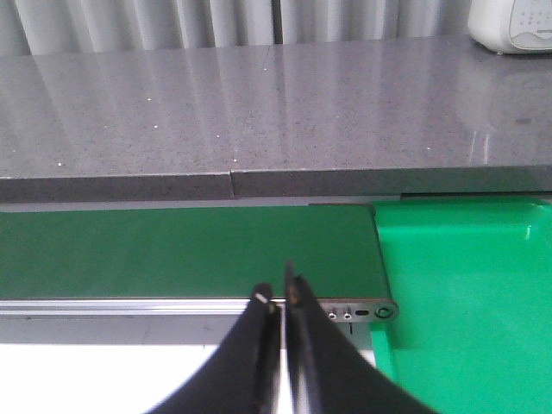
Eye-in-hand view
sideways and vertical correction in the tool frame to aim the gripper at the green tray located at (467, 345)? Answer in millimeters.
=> 186 right, 214 down
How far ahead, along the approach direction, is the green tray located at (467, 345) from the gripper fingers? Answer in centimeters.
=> 24.8
